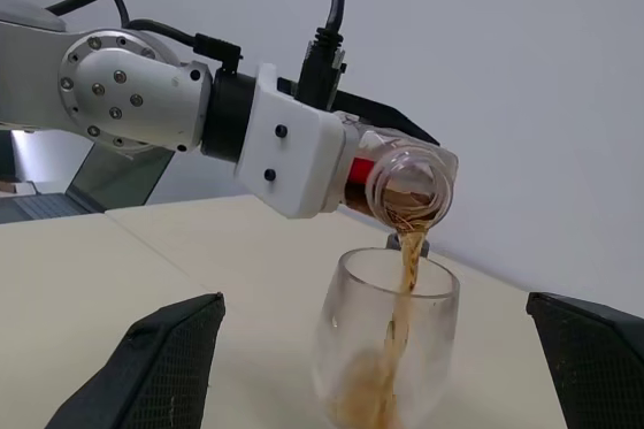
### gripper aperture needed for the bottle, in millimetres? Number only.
46

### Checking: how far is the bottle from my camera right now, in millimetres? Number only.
193

